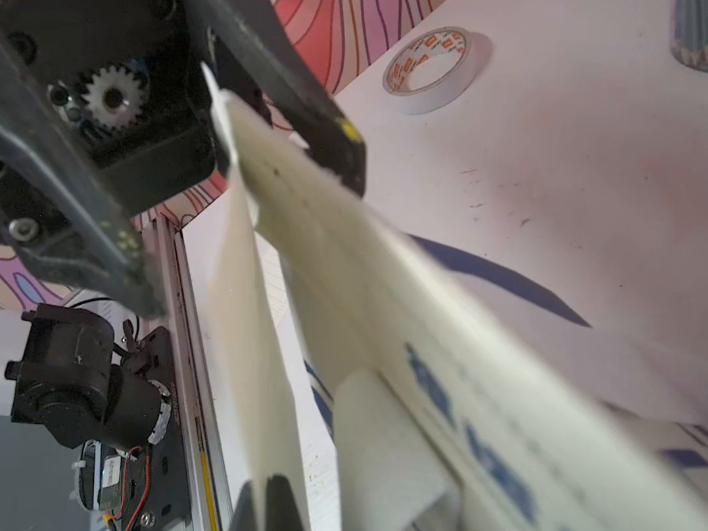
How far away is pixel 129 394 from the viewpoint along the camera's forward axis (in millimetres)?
368

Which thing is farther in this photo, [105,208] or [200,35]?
[200,35]

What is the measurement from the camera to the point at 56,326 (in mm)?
322

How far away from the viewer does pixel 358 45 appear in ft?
2.003

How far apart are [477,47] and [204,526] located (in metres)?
0.492

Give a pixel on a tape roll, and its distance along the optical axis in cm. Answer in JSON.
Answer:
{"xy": [436, 68], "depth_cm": 48.0}

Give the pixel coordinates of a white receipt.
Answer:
[247,335]

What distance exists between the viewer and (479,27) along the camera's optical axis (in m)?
0.499

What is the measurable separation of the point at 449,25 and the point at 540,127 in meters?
0.201

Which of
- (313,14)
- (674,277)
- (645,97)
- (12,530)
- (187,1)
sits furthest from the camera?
(313,14)

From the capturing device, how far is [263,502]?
8.1 cm

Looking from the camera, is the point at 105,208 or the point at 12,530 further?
the point at 12,530

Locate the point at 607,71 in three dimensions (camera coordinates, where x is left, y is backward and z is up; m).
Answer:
(-0.197, -0.396, 0.147)

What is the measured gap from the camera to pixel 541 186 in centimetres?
36.6

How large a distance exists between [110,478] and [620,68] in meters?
0.549

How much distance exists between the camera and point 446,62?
0.477 metres

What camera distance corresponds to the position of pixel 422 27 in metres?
0.546

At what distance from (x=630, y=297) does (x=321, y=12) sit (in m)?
0.464

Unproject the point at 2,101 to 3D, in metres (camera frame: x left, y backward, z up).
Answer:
(0.078, -0.084, 0.034)
